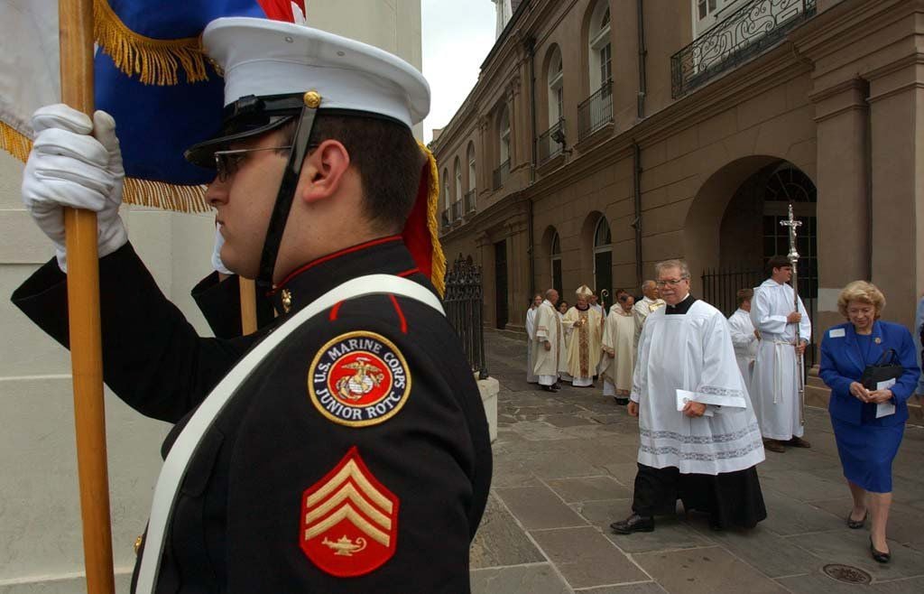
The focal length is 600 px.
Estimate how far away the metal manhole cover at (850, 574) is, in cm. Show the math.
Edge pixels: (822, 567), (871, 580)
Physical size ≈ 30.5 cm
Size in pixels = sqrt((871 - 822)^2 + (580 - 567)^2) = 51 px
Distance from the camera = focal length * physical size / size in pixels = 600 * 30.5 / 51 = 358.8 cm
